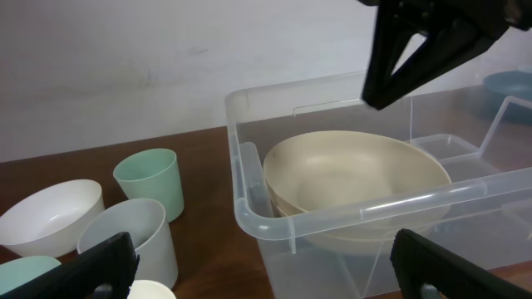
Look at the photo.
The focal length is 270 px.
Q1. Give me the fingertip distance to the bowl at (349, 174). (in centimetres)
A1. ~29.5 cm

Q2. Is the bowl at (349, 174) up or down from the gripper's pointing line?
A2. down

